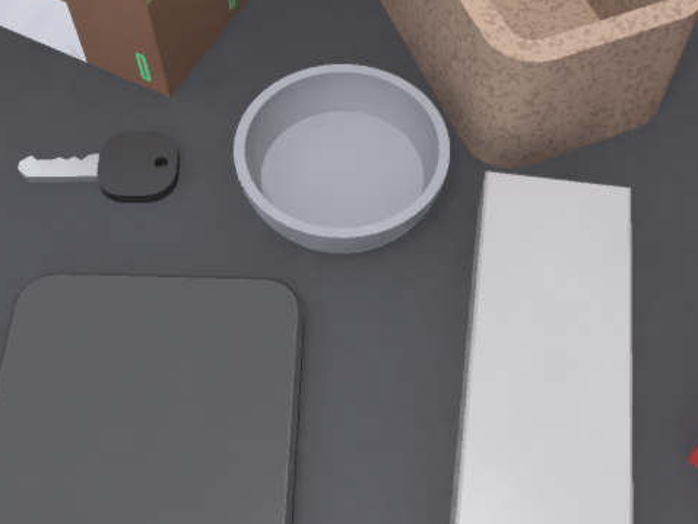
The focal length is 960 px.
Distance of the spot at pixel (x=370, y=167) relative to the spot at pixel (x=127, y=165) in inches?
approximately 2.8 inches

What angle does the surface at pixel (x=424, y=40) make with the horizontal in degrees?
approximately 90 deg

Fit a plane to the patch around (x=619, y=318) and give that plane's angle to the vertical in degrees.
approximately 90 deg

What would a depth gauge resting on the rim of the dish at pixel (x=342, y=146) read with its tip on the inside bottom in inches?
approximately 0.5 inches

